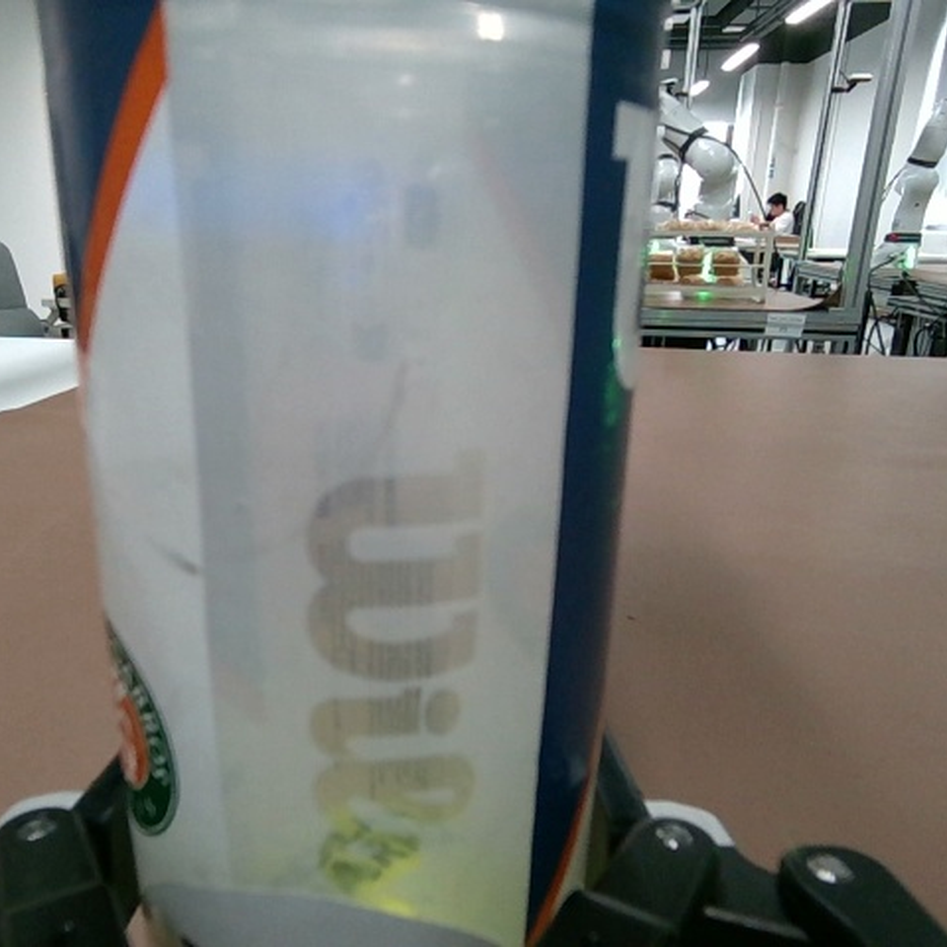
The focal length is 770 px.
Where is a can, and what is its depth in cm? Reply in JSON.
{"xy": [356, 221], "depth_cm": 7.0}
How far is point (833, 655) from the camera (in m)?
0.34
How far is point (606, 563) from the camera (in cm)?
9.1
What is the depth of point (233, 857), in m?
0.09
